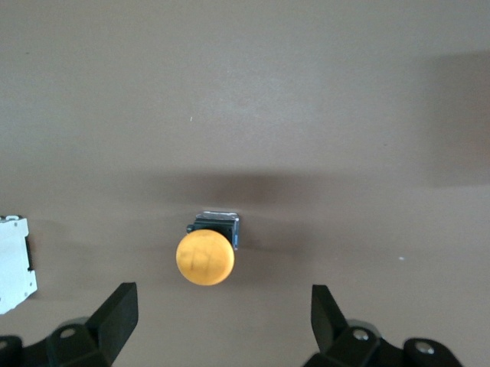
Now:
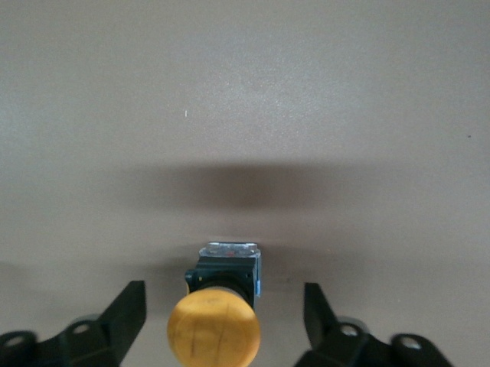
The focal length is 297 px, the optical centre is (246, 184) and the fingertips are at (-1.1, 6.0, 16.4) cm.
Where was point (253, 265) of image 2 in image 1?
[233, 224]
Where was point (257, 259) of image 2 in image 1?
[236, 222]
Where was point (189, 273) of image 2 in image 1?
[189, 227]
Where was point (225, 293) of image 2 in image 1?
[213, 232]
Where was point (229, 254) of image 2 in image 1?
[217, 218]
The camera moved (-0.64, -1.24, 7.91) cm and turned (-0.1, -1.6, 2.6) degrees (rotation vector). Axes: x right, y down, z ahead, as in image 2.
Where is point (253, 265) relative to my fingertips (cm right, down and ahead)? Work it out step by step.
Match in image 1: (233, 224)
Lens distortion: small
With the camera's turn undone = (233, 224) rotated by (0.1, 1.6, -2.6) degrees = (243, 224)
Shift in y = 224 − 265 = -41 px
Pixels from centre = 224 − 184 = 40 px
Depth = (focal length × move down − pixels from centre × move ahead) ÷ shift = (297 × (-1.24) − 40 × 7.91) ÷ (-41) = (-368.28 − 316.4) ÷ (-41) = -684.68 ÷ (-41) = 16.7 cm
Right of the camera = (x − centre x) × depth ÷ focal length = (253 − 246) × 16.7 ÷ 297 = 0.4 cm
Down from the camera = (y − centre y) × depth ÷ focal length = (265 − 184) × 16.7 ÷ 297 = 4.6 cm
Offset = (right, down, depth) − fingertips = (0.4, 4.6, 16.7) − (-1.1, 6.0, 16.4) = (1.5, -1.4, 0.3) cm
If I closed now, would that point be between the fingertips? maybe
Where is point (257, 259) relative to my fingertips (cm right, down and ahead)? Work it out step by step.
Match in image 1: (236, 222)
Lens distortion: small
With the camera's turn undone = (236, 222) rotated by (0.1, 1.6, -2.6) degrees = (246, 222)
Shift in y = 222 − 259 = -37 px
Pixels from centre = 222 − 184 = 38 px
Depth = (focal length × move down − pixels from centre × move ahead) ÷ shift = (297 × (-1.24) − 38 × 7.91) ÷ (-37) = (-368.28 − 300.58) ÷ (-37) = -668.86 ÷ (-37) = 18.1 cm
Right of the camera = (x − centre x) × depth ÷ focal length = (257 − 246) × 18.1 ÷ 297 = 0.7 cm
Down from the camera = (y − centre y) × depth ÷ focal length = (259 − 184) × 18.1 ÷ 297 = 4.6 cm
Offset = (right, down, depth) − fingertips = (0.7, 4.6, 18.1) − (-1.1, 6.0, 16.4) = (1.8, -1.4, 1.7) cm
If I closed now, would that point be between the fingertips? no
